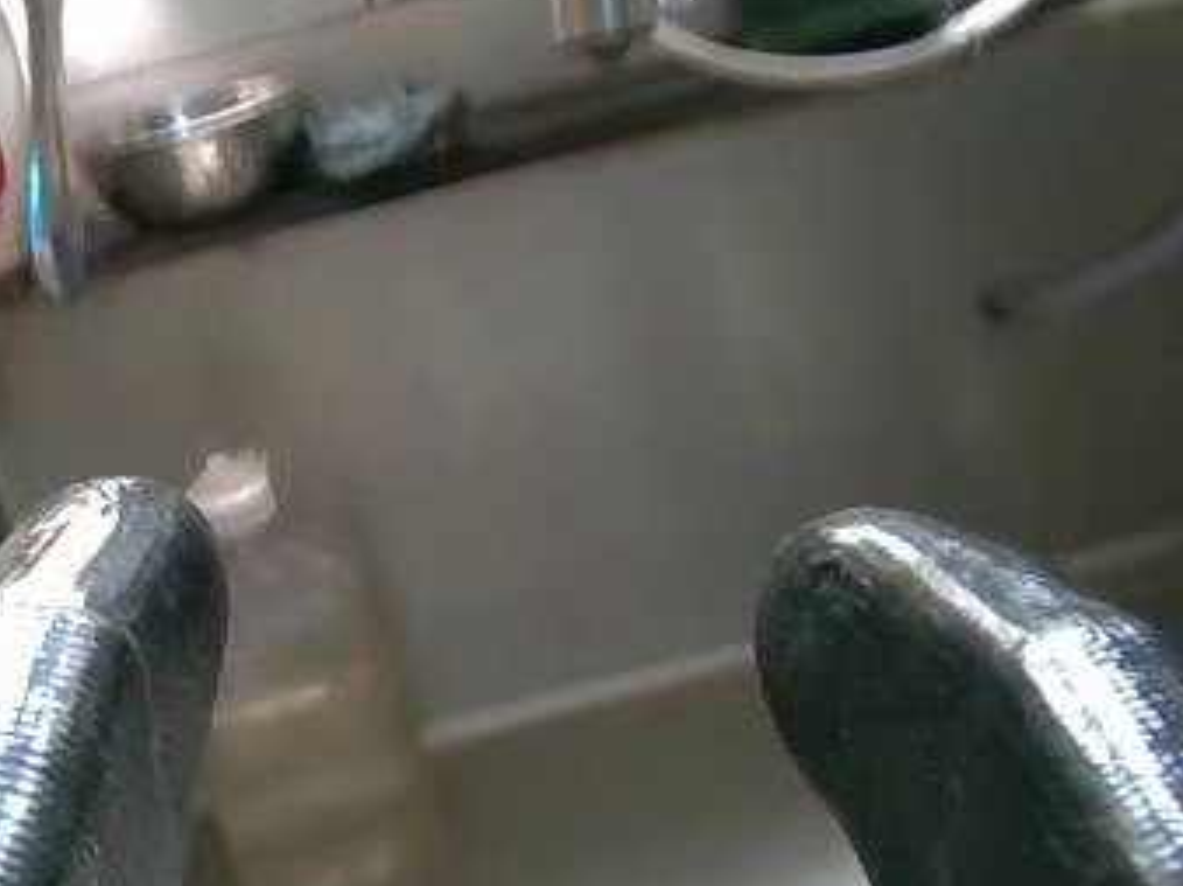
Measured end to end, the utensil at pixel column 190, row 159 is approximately 7.3 centimetres.
